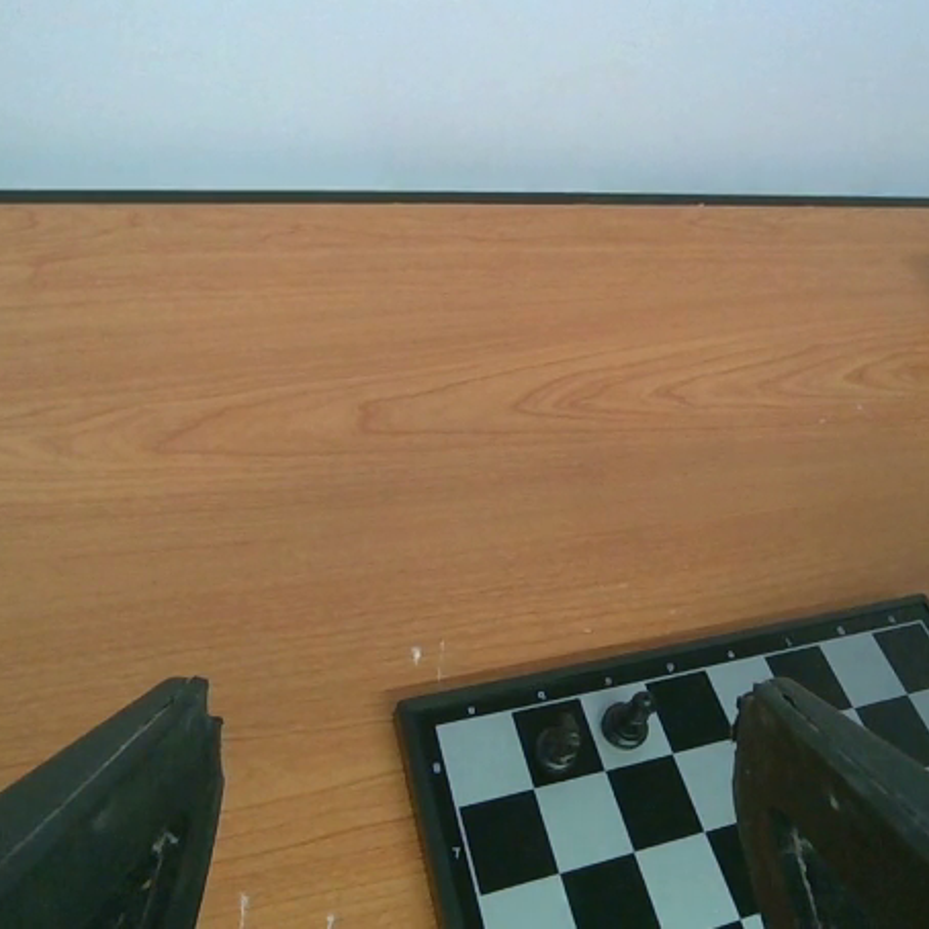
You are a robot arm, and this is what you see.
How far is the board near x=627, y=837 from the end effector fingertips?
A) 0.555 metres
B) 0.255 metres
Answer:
B) 0.255 metres
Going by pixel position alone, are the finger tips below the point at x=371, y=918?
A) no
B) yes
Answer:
A) no
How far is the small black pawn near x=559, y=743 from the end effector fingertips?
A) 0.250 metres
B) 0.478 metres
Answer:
A) 0.250 metres
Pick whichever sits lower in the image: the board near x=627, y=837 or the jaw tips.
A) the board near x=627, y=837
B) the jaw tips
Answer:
A) the board near x=627, y=837
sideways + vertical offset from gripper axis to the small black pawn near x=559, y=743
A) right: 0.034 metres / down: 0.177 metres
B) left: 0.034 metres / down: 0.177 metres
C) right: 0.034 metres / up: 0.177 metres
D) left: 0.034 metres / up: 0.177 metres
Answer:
A) right: 0.034 metres / down: 0.177 metres
